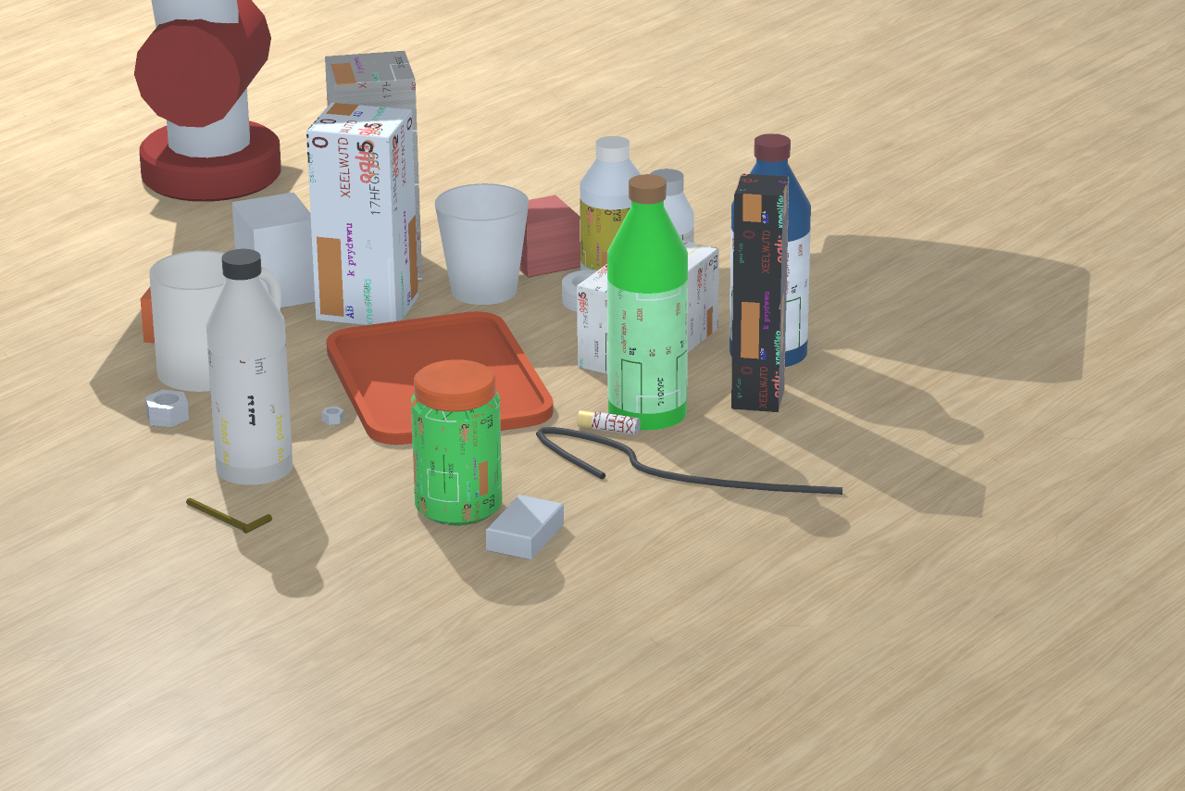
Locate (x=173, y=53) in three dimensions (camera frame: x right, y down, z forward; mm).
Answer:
(-390, -318, 2956)

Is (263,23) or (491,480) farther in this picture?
(263,23)

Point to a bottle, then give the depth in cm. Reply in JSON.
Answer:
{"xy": [647, 311], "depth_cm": 253.9}

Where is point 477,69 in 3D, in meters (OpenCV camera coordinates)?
(-0.120, -0.341, 3.319)

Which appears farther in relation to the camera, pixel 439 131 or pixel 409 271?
pixel 439 131

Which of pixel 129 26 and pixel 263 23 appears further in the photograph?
pixel 129 26

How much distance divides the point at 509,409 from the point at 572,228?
29.0 cm

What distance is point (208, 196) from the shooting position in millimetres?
3007

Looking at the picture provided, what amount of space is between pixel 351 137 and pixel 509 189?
18.6cm

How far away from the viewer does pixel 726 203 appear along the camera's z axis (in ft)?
9.84

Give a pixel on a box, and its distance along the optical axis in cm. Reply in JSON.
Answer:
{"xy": [363, 214], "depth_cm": 271.8}

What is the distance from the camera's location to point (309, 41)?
339.6cm

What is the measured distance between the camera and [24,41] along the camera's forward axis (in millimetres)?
3403

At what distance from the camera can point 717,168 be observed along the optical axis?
307.6 cm

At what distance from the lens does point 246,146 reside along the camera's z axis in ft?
9.98

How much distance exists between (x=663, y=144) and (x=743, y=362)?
578 millimetres

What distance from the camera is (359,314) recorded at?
2.76 metres

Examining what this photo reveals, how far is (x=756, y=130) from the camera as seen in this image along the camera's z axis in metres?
3.16

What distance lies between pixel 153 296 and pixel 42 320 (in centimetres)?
18.3
